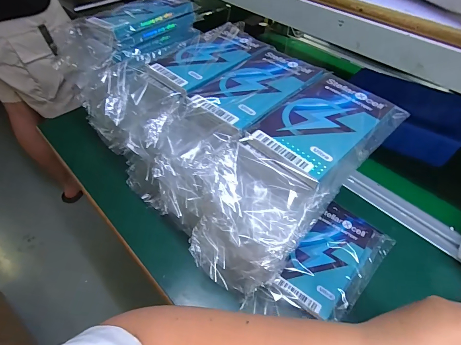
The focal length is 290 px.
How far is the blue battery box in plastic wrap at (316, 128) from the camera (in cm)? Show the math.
Edges: (245, 141), (408, 113)
Physical size ≈ 15.3 cm
Apparent size = √((408 − 245)² + (141 − 113)²) = 165 px
Distance = focal length × physical size / apparent size = 290 × 15.3 / 165 = 26.9 cm
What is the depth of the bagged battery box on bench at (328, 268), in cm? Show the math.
Edges: (362, 220), (302, 309)
Physical size ≈ 13.0 cm
Apparent size = √((362 − 302)² + (309 − 220)²) = 107 px
Distance = focal length × physical size / apparent size = 290 × 13.0 / 107 = 35.2 cm
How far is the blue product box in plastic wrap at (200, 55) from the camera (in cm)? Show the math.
Edges: (147, 70), (267, 45)
Physical size ≈ 14.5 cm
Apparent size = √((267 − 147)² + (70 − 45)²) = 123 px
Distance = focal length × physical size / apparent size = 290 × 14.5 / 123 = 34.2 cm
